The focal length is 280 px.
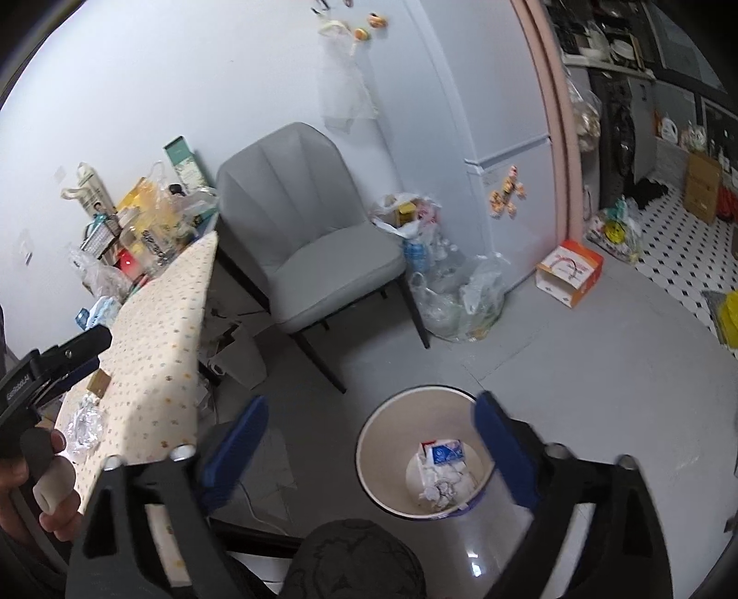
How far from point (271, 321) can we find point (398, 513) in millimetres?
1218

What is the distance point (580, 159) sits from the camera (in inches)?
28.53

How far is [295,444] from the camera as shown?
993mm

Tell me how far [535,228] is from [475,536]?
1.085m

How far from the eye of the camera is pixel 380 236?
0.886 metres

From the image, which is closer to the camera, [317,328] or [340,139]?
[340,139]

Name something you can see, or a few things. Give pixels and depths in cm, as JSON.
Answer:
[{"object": "crumpled white paper", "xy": [443, 484], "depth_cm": 54.8}, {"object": "tabletop", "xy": [157, 350], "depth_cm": 30.3}, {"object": "carton", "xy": [445, 454], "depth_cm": 59.8}, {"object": "trash bin", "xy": [383, 443], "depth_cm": 52.7}]

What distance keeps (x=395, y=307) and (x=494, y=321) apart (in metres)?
0.455

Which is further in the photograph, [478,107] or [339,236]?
[339,236]

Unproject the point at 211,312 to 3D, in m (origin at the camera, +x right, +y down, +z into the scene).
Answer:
(-0.755, -0.019, 1.205)

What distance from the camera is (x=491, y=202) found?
79.5 centimetres

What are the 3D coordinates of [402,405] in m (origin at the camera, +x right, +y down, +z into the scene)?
(0.064, 0.171, 0.521)

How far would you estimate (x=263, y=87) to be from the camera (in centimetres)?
77.4

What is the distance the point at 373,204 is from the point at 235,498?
1422 millimetres

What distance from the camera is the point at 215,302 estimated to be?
1207 mm

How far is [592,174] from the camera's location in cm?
86.6

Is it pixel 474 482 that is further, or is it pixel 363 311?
pixel 363 311

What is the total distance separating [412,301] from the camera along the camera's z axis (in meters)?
0.905
